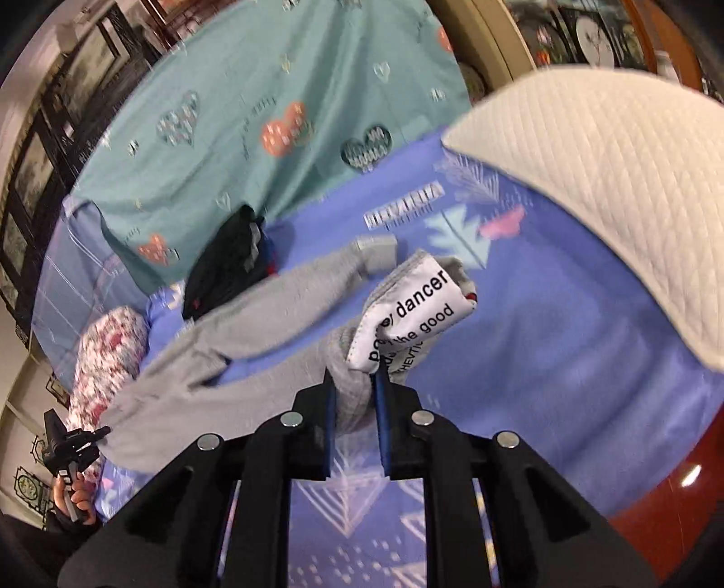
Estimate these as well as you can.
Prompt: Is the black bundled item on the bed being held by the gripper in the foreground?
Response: No, it isn't.

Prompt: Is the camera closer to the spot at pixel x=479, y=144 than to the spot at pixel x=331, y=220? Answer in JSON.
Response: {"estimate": true}

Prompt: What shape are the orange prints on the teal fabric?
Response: Hearts

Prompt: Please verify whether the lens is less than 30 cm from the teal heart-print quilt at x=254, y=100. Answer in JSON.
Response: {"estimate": false}

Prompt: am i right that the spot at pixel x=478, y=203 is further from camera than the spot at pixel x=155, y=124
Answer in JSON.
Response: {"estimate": false}

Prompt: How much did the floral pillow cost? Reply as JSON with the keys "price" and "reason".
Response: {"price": null, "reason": "The photo doesn't show what the pillow cost, so I can't tell."}

